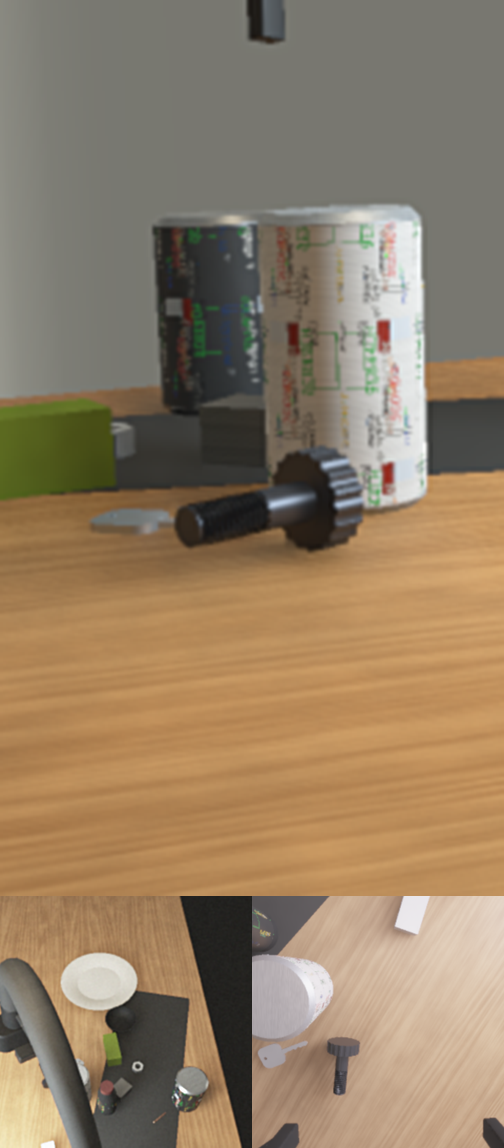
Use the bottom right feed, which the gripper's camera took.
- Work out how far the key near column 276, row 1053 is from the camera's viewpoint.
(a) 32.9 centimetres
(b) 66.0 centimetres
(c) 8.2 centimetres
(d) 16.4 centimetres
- (a)
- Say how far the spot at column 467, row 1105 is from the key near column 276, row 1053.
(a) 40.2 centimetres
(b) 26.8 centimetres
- (b)
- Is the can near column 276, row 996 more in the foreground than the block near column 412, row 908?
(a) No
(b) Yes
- (b)
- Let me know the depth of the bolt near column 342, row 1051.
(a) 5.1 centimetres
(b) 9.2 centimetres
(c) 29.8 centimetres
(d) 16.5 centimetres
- (c)
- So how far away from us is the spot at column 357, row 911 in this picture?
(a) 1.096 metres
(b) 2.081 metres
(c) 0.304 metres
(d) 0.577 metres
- (c)
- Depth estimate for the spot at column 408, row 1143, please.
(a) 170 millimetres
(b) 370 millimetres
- (b)
